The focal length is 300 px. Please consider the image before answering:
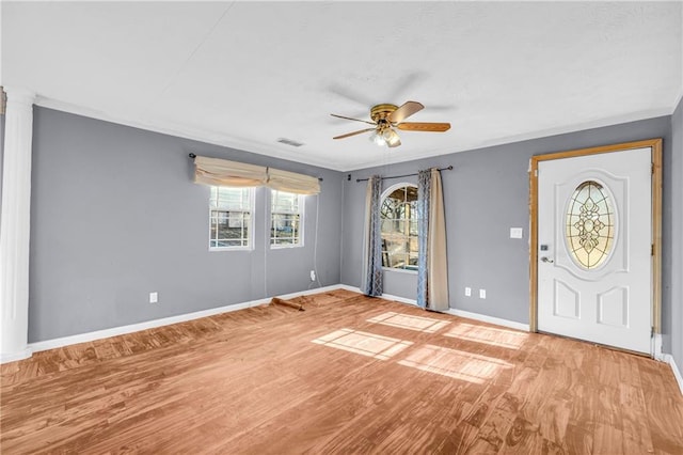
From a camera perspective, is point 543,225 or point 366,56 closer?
point 366,56

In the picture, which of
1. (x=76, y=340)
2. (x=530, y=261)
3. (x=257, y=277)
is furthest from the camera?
(x=257, y=277)

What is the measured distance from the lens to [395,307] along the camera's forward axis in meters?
4.95

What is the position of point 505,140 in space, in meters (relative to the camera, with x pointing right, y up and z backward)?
(2.20, 1.17, -4.08)

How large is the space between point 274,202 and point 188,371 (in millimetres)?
2957

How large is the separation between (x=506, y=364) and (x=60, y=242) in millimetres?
4669

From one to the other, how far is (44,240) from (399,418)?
375 cm

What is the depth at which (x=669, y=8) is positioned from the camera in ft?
5.41

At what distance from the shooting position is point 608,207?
10.8 feet

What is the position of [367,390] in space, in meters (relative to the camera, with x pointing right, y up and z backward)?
(0.21, -1.31, -2.44)

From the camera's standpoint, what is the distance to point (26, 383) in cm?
245

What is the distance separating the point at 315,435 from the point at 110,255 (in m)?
3.08

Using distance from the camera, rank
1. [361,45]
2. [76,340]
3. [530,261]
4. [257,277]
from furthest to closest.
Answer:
[257,277] > [530,261] > [76,340] > [361,45]

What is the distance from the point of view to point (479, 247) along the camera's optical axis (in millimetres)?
4344

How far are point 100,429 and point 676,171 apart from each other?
5.02 m

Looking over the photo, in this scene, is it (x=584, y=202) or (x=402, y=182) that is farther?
(x=402, y=182)

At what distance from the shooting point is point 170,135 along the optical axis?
392 cm

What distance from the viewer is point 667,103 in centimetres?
289

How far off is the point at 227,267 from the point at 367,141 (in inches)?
108

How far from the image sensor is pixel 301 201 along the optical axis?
555 cm

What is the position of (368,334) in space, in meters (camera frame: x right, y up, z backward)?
(0.33, -1.29, -3.67)

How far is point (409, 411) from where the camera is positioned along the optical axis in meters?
2.16
